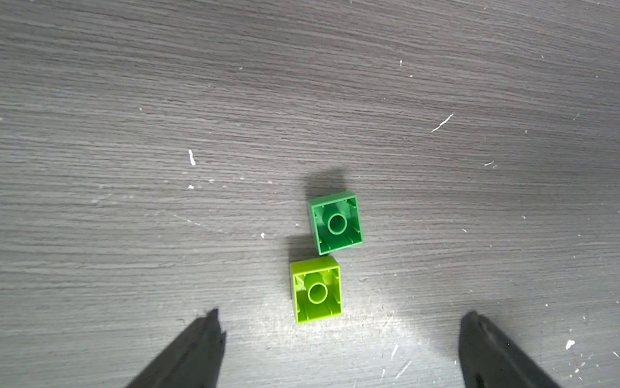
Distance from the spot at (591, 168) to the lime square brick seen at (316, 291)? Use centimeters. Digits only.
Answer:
27.8
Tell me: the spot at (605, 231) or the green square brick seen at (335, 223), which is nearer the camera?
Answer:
green square brick seen at (335, 223)
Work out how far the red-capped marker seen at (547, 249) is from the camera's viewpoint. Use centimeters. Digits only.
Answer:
No red-capped marker visible.
